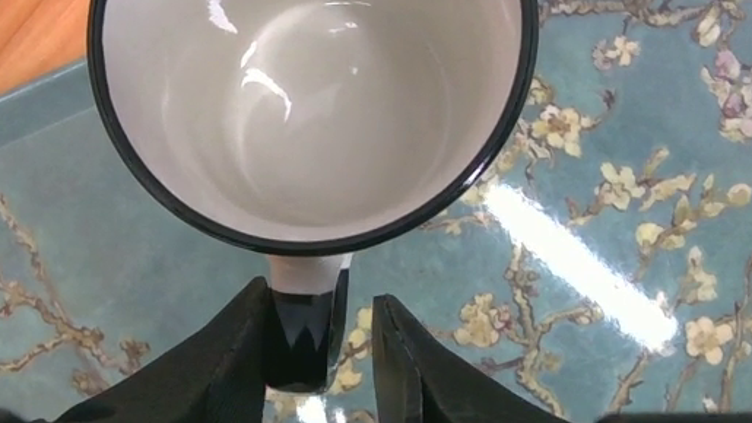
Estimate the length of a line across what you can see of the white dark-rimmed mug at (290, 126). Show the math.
Actual span ≈ 7.7 cm
Edges: (105, 126), (513, 126)
Span in the image = 513 − 105 = 408 px
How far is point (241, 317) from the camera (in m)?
0.117
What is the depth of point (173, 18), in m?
0.132
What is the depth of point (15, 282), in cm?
22.6
